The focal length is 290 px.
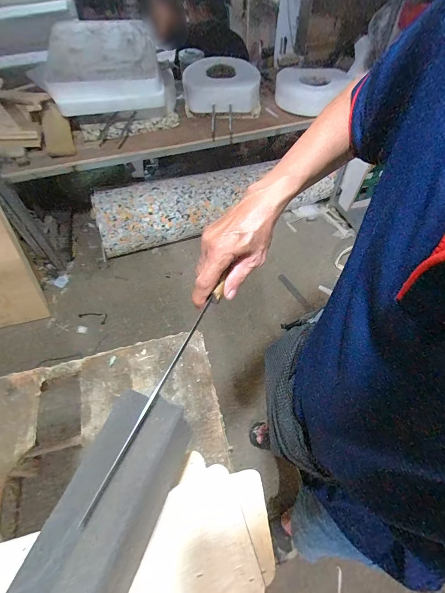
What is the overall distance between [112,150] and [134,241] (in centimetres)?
49.8

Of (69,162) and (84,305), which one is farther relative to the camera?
(84,305)

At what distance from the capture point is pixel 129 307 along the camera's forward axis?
159.3 cm

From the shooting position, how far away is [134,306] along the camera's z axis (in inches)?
62.91

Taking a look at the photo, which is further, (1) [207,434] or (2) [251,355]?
(2) [251,355]

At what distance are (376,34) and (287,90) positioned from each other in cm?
61.8

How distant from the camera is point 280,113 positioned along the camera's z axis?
150.5 centimetres

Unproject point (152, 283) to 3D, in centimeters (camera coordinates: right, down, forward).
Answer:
(-39.4, -8.0, 167.2)

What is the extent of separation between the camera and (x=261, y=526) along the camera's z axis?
0.45 m

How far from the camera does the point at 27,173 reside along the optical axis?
1238mm

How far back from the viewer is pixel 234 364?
4.605ft

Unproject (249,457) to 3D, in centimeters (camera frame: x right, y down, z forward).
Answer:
(10.9, 63.0, 118.1)

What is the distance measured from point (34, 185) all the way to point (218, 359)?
1.39 metres

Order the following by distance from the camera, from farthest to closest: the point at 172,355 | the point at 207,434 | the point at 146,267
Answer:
the point at 146,267 → the point at 172,355 → the point at 207,434

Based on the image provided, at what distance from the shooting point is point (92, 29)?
46.98 inches

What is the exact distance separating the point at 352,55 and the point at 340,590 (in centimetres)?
246.7

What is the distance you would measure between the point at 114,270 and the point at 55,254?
13.60 inches

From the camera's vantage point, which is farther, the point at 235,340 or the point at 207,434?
the point at 235,340

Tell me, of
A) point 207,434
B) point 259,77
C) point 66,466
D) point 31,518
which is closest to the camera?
point 207,434

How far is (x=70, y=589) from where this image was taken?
8.71 inches

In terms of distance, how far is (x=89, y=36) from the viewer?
3.896ft

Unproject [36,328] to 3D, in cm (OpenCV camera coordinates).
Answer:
(-95.0, 15.6, 152.2)

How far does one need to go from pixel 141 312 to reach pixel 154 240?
0.43 m
